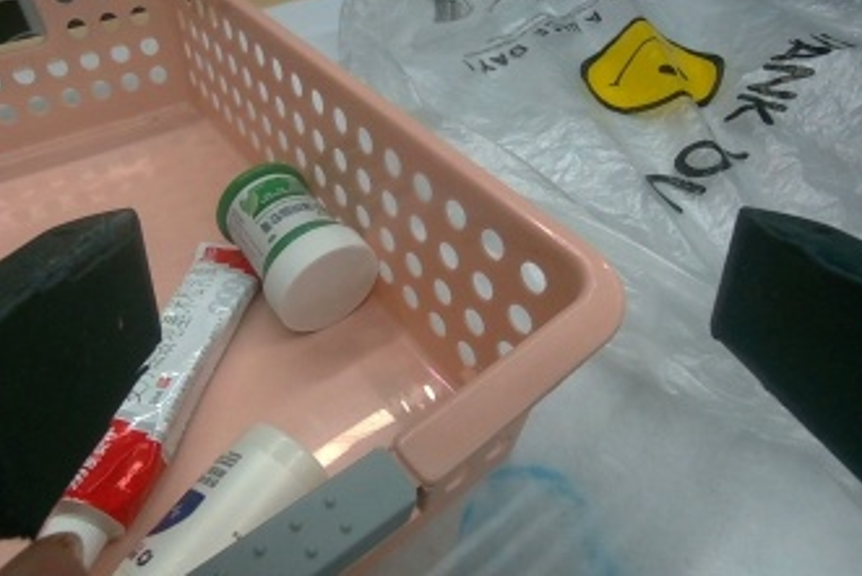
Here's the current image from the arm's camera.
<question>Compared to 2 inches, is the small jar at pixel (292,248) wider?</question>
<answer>No</answer>
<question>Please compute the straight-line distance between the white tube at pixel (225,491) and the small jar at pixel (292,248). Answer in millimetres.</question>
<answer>79 millimetres</answer>
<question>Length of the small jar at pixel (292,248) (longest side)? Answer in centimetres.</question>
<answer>6.5 centimetres</answer>
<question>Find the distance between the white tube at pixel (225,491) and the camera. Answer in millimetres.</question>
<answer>140 millimetres</answer>
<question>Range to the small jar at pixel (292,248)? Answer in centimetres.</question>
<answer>19.0 centimetres</answer>
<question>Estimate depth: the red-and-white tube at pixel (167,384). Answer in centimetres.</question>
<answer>17.7 centimetres</answer>
